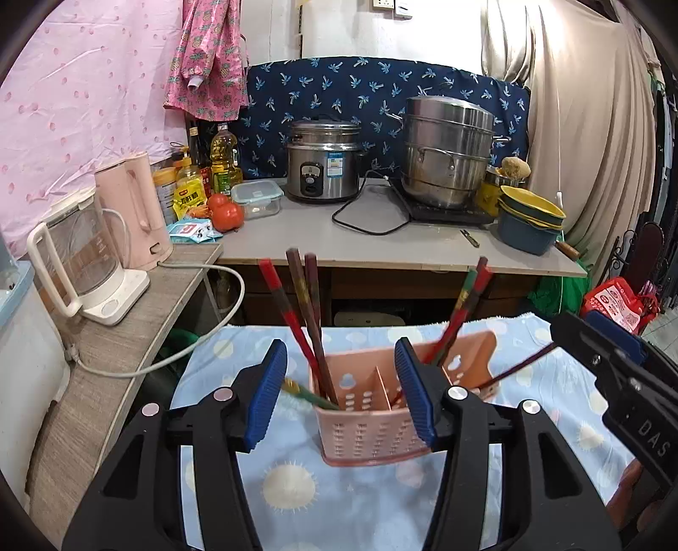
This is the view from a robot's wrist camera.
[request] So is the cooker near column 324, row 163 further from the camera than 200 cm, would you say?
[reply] No
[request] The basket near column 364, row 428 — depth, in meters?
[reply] 0.19 m
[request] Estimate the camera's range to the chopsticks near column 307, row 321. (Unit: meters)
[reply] 0.19 m
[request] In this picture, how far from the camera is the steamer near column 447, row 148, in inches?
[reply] 23 in
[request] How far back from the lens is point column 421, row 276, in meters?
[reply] 0.69 m
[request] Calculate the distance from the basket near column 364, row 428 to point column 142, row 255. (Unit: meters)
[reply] 0.52 m
